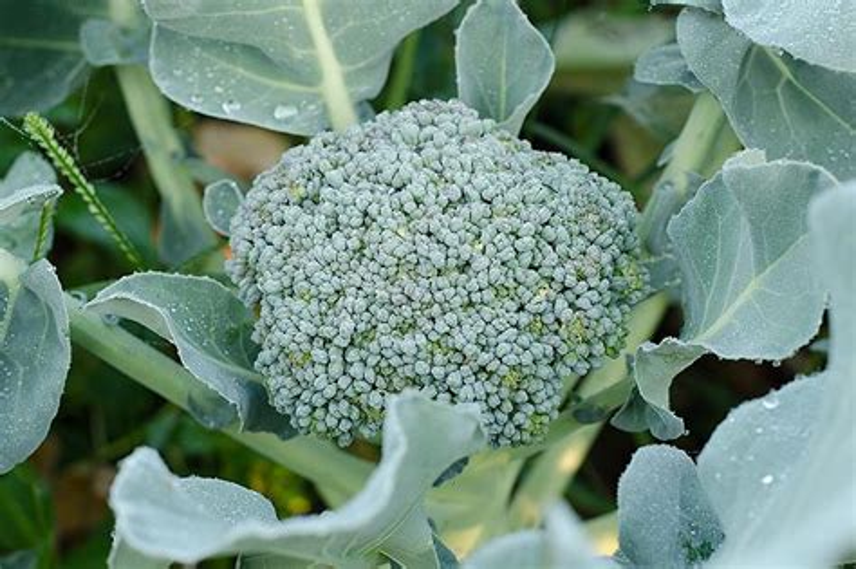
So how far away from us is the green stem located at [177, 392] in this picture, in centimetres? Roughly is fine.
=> 77 cm
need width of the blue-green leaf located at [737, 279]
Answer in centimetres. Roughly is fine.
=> 6 cm
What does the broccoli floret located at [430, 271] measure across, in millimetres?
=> 137 mm
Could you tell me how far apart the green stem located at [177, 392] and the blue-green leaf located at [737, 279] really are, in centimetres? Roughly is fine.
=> 21 cm
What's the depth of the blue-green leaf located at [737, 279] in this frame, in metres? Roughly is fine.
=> 0.70 m
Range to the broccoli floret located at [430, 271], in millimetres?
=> 699 mm
